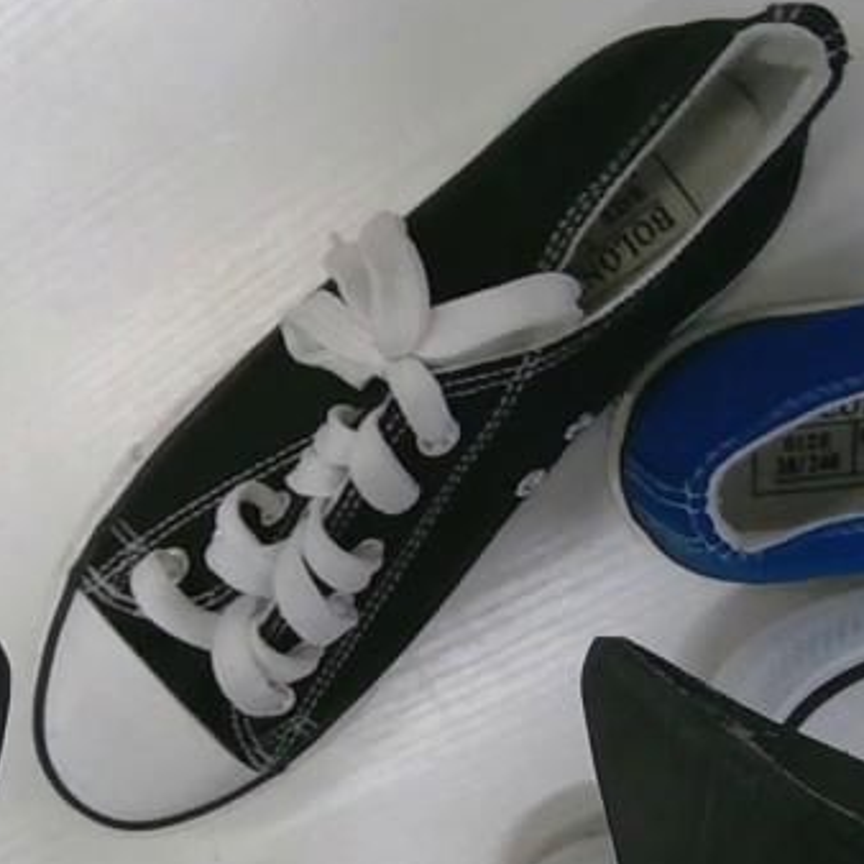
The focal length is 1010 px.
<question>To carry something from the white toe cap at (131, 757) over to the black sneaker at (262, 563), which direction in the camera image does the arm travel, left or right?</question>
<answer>right</answer>
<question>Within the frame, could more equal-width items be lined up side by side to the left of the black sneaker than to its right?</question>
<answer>no</answer>
